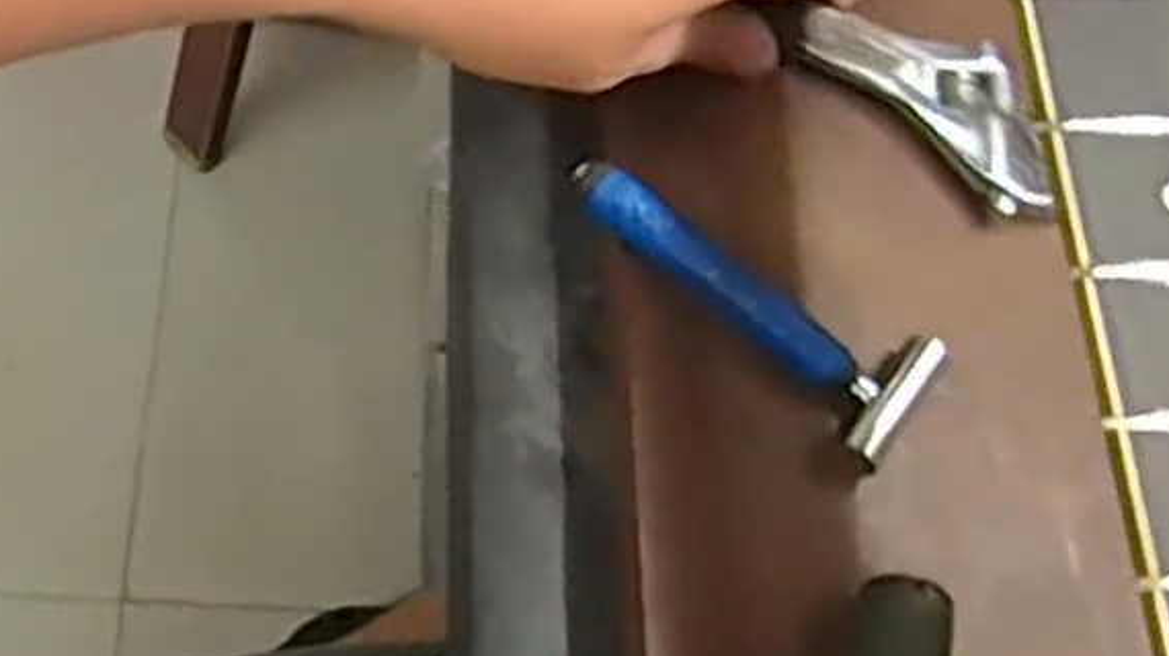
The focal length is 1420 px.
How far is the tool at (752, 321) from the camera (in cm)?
39.0
